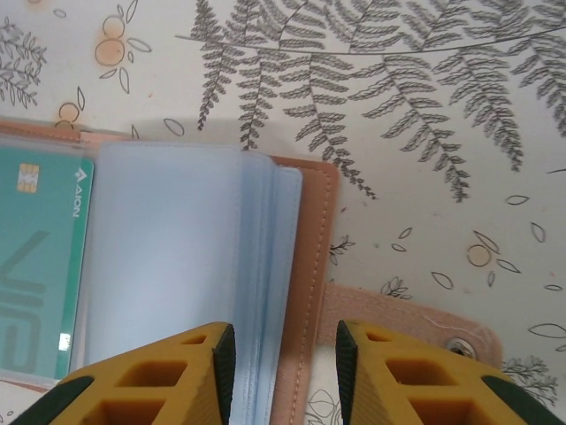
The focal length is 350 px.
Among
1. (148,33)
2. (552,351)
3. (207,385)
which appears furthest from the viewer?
(148,33)

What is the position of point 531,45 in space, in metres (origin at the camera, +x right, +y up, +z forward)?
(0.080, 0.054, 0.112)

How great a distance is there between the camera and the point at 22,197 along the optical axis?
0.444 feet

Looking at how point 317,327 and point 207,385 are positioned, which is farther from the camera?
point 317,327

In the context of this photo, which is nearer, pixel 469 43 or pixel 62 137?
pixel 469 43

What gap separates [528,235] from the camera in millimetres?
113

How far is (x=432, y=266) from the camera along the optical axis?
118mm

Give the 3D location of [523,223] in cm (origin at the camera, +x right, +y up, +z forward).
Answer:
(7.8, -0.4, 11.3)

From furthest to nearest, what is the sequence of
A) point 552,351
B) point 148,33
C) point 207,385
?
point 148,33 > point 552,351 > point 207,385

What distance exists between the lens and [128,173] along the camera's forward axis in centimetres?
11.9

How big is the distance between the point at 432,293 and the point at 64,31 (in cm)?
17.4

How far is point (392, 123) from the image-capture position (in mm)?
120

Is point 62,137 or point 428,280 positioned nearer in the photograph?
point 428,280

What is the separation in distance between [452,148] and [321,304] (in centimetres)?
6.9

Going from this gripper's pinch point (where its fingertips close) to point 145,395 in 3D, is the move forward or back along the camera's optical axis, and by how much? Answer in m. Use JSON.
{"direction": "back", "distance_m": 0.035}

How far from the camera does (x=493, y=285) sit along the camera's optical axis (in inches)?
4.50

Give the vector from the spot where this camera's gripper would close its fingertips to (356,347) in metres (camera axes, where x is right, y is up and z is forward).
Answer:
(0.015, 0.005, -0.019)

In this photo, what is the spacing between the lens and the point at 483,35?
0.115m

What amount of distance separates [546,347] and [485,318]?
0.80 inches

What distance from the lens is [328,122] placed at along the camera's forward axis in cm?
12.3

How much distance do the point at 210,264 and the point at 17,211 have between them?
0.281 ft

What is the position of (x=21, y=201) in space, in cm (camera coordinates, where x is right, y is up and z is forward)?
(-10.3, 0.4, 13.5)

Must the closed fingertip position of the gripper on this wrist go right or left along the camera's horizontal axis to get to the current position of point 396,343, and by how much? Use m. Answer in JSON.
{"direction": "right", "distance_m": 0.024}

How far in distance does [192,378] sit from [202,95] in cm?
10.1

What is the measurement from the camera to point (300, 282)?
0.121 metres

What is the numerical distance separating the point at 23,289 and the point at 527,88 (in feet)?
0.644

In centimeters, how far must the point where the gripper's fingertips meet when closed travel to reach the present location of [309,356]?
3.5
